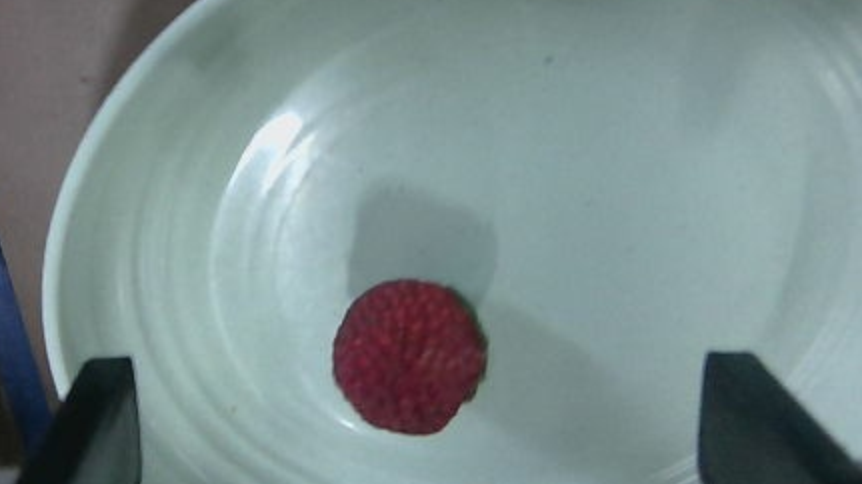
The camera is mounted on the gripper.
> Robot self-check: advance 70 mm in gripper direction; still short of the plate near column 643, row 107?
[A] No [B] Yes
[A]
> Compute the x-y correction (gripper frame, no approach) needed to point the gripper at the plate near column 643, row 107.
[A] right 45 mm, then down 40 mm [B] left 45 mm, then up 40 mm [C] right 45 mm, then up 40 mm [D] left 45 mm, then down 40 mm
[C]
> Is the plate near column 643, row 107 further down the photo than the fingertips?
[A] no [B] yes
[A]
